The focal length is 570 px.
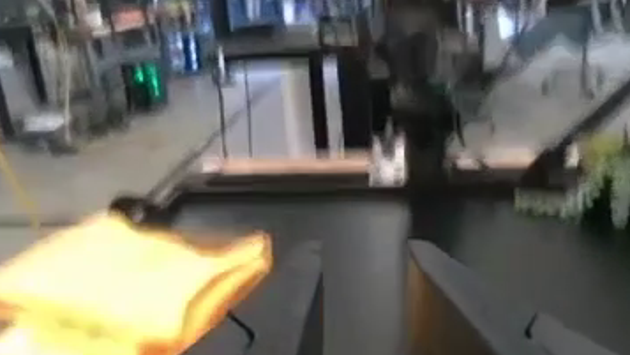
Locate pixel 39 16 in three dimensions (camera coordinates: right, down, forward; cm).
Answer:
(-206.8, -120.6, 425.2)

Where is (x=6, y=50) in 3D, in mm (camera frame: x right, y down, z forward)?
(-2425, -997, 4444)

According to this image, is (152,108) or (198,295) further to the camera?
(152,108)

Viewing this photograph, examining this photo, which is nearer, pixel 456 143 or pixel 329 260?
pixel 329 260

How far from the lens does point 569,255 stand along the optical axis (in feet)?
1.96

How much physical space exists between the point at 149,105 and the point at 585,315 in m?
5.04

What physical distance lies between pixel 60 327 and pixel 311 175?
493 mm

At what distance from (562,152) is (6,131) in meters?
4.61

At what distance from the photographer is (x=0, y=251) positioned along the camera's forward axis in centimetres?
270.9

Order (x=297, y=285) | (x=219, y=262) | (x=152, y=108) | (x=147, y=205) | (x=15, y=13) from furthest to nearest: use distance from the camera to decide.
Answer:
(x=152, y=108), (x=15, y=13), (x=147, y=205), (x=219, y=262), (x=297, y=285)

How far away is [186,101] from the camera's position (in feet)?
17.16

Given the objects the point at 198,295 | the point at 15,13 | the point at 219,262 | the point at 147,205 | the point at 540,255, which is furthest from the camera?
the point at 15,13

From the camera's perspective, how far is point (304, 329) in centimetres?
7.1

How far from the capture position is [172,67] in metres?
5.21

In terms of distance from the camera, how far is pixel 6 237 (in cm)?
285.7

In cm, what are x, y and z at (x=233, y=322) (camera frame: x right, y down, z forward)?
(-1.0, 1.8, 7.3)

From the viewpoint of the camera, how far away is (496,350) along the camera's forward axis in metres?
0.07

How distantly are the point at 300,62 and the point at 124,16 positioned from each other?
13.085 ft

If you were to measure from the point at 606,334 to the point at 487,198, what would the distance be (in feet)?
0.99

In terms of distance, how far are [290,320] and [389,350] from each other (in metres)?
0.43

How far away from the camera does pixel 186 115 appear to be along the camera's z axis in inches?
190.00

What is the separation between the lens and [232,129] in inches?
162.95

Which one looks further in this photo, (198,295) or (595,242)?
(595,242)
